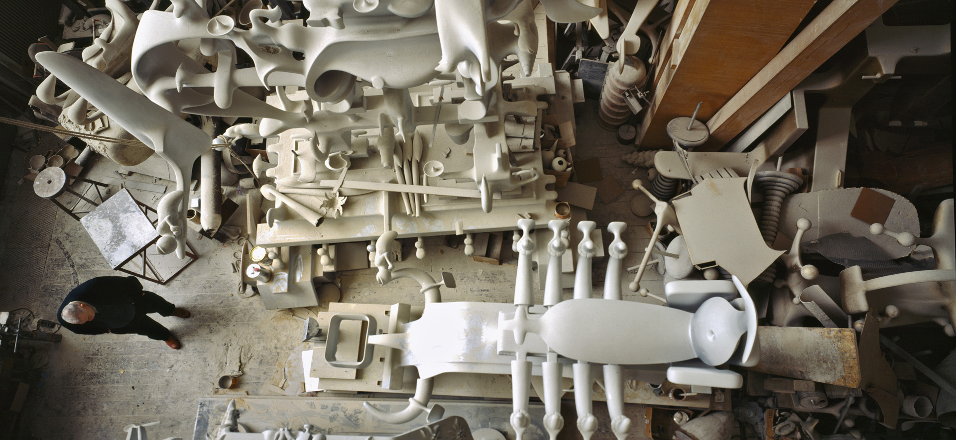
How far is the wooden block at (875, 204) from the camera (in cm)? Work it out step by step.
Edge pixels: (856, 199), (889, 214)
Physical size: about 27.7 cm
Apparent size = sqrt((889 - 856)^2 + (214 - 199)^2) = 36 px
Focal length: about 460 px
Distance = focal length * physical size / apparent size = 460 * 27.7 / 36 = 353.9 cm
